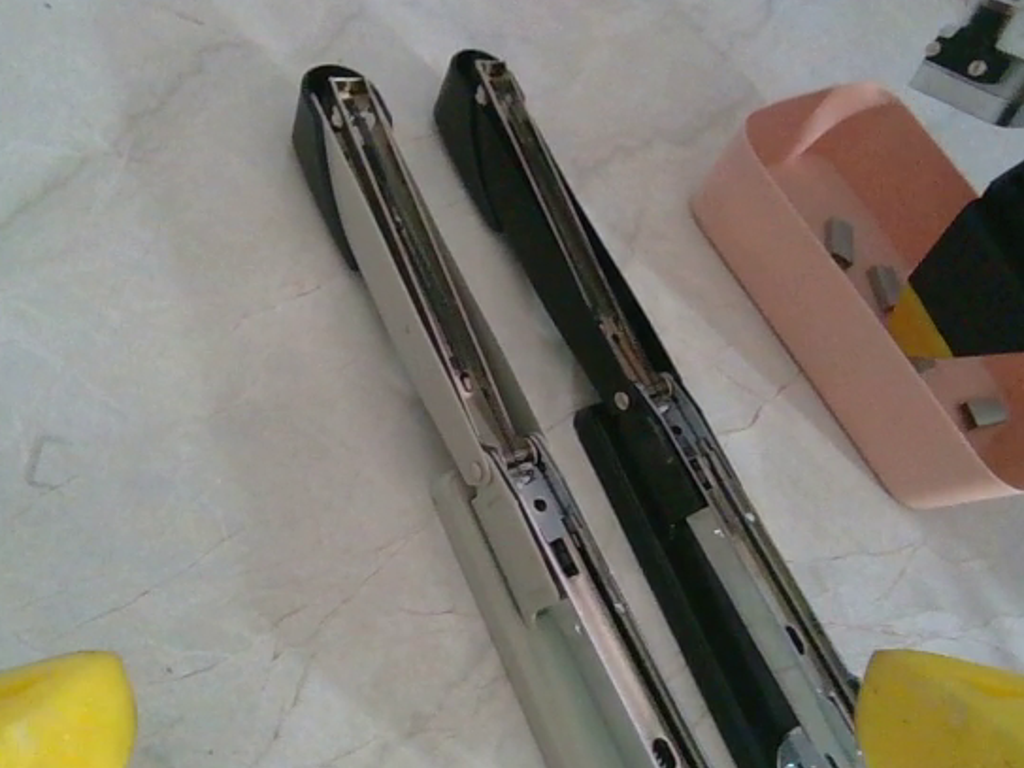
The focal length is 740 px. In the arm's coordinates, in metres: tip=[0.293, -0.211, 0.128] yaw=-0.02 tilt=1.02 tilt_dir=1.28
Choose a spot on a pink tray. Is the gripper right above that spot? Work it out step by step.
Pink tray: pixel (802, 240)
Where the gripper would land: (314, 755)
Error right in the picture: about 0.155 m
Error up in the picture: about 0.178 m
Picture right, in the arm's axes = (cos(yaw), sin(yaw)) = (cos(-0.02), sin(-0.02)) = (1.000, -0.020)
Picture up, in the arm's axes = (-sin(yaw), cos(yaw)) = (0.020, 1.000)
Move = error right * picture right + error up * picture up = 0.155 * (1.000, -0.020) + 0.178 * (0.020, 1.000) = (0.159, 0.175) m
New position = tip + move = (0.293, -0.211) + (0.159, 0.175) = (0.452, -0.036) m
Distance to move = sqrt(0.159^2 + 0.175^2) = 0.236 m
Lined up (within 0.02 m)? 0.236 >= 0.02, so no
